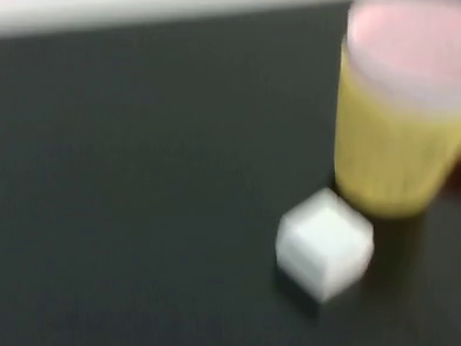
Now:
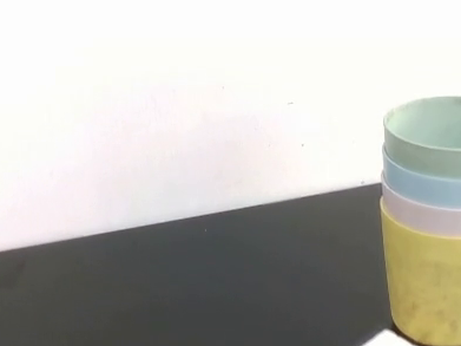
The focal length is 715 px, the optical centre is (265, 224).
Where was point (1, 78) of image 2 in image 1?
out of view
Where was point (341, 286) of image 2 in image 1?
[285, 123]
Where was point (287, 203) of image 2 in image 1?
[236, 3]
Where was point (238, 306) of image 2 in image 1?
[170, 136]
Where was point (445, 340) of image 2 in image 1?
[386, 209]
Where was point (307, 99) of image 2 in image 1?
out of view
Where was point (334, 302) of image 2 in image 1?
[275, 143]
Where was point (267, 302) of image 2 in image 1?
[202, 135]
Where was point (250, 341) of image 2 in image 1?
[180, 183]
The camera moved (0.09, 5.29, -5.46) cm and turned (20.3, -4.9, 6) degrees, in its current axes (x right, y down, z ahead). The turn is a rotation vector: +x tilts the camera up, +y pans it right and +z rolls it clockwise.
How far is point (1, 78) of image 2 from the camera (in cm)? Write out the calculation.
In image 1: out of view, so can't triangulate
Depth ≈ 52.1 cm
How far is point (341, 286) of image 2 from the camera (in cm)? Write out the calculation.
In image 1: (285, 123)
Lens distortion: small
With the camera's turn undone = (285, 123) rotated by (-20.3, 4.9, -6) degrees = (350, 374)
Parallax in y = 374 − 286 = 88 px
Pixels from centre = 374 − 224 = 150 px
Depth = (focal length × move down − pixels from centre × move ahead) / parallax = (715 × 5.29 − 150 × (-5.46)) / 88 = (3782.35 − (-819)) / 88 = 4601.35 / 88 = 52.3 cm
